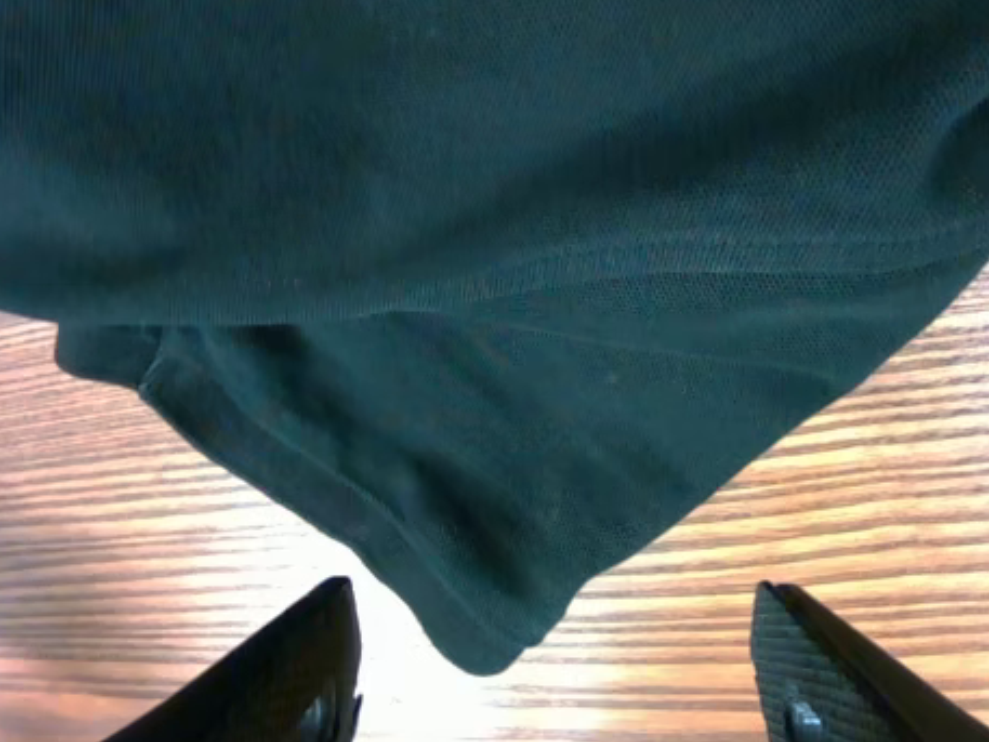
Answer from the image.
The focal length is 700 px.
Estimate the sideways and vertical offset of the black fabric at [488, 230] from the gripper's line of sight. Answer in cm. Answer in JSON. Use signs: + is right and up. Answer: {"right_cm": -1.6, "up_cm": 3.7}
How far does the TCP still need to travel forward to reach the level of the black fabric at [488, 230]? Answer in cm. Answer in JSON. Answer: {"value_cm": 6.2}
